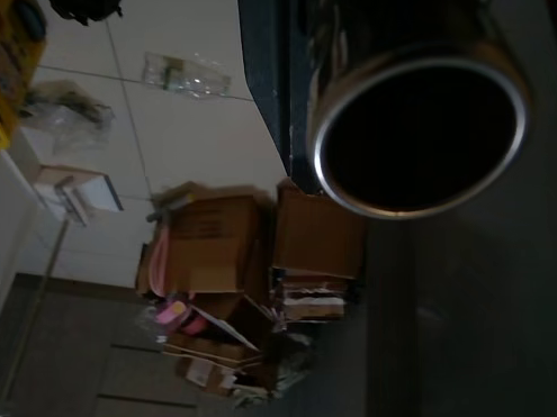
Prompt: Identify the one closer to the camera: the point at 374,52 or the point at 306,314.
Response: point at 374,52

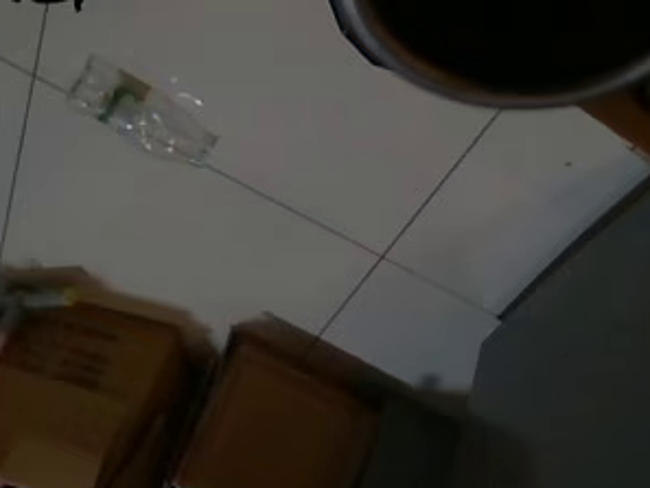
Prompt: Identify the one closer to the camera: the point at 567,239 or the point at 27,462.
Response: point at 567,239

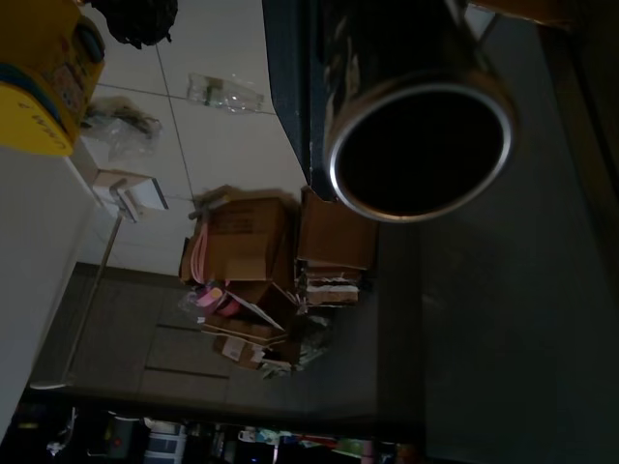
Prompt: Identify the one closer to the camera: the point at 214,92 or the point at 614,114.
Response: point at 614,114

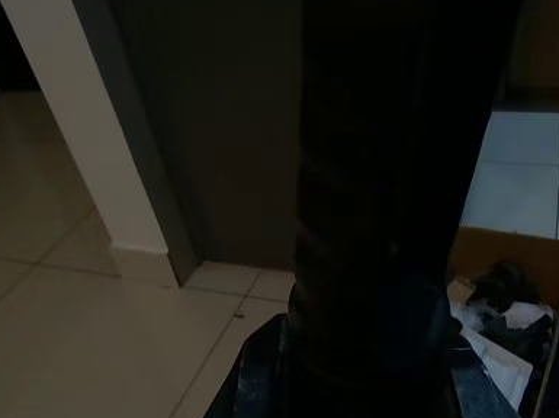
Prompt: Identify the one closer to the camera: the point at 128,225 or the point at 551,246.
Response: point at 551,246

